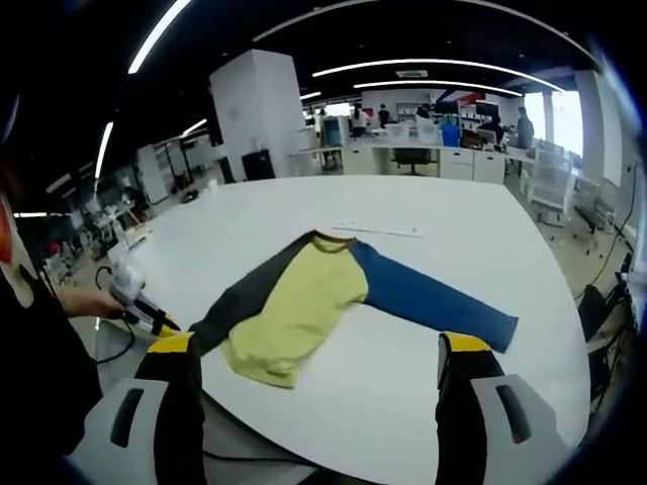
**Question:** camera to the white table at (425, 384) distance pls
Roughly is fine. Reply in plain English.
**Answer:** Along the camera's viewing axis, the white table at (425, 384) is 23cm out.

**Question:** camera to the spot at (434, 84) distance pls
Roughly is fine. Reply in plain English.
**Answer:** Along the camera's viewing axis, the spot at (434, 84) is 443cm out.

**Question:** camera to the spot at (360, 342) distance pls
Roughly is fine. Reply in plain English.
**Answer:** Along the camera's viewing axis, the spot at (360, 342) is 33cm out.

**Question:** camera to the spot at (306, 307) distance pls
Roughly is fine. Reply in plain English.
**Answer:** Along the camera's viewing axis, the spot at (306, 307) is 40cm out.

**Question:** camera to the spot at (216, 110) distance pls
Roughly is fine. Reply in plain English.
**Answer:** Along the camera's viewing axis, the spot at (216, 110) is 279cm out.

**Question:** camera to the spot at (402, 334) distance pls
Roughly is fine. Reply in plain English.
**Answer:** Along the camera's viewing axis, the spot at (402, 334) is 32cm out.

